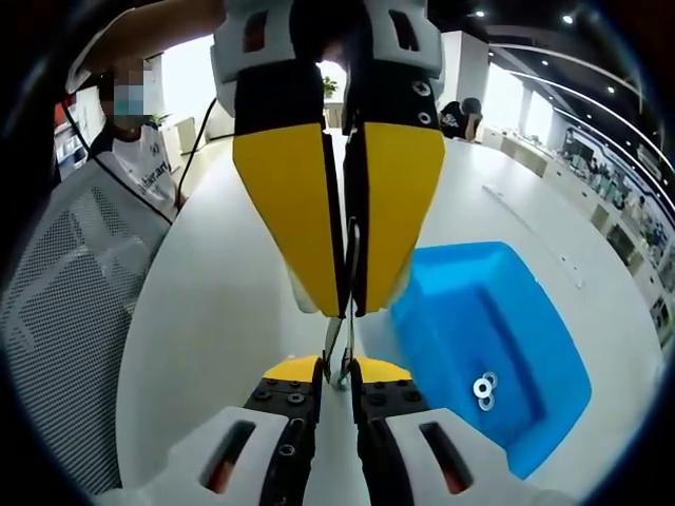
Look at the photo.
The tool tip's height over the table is 0.7 inches.
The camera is 5.8 inches above the table.
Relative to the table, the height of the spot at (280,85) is 5.9 inches.
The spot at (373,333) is 0.0 inches above the table.
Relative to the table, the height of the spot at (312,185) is 5.0 inches.
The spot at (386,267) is 4.4 inches above the table.
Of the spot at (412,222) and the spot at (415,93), the spot at (412,222) is lower.
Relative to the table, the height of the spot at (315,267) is 4.4 inches.
